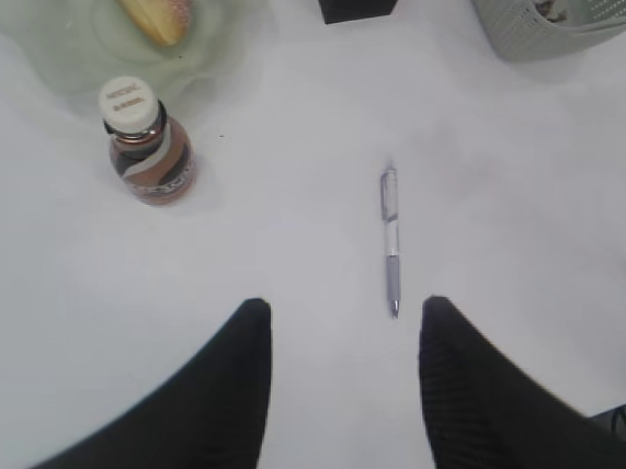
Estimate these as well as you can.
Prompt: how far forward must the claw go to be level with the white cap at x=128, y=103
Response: Roughly 21.6cm

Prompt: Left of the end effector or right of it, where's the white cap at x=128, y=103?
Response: Left

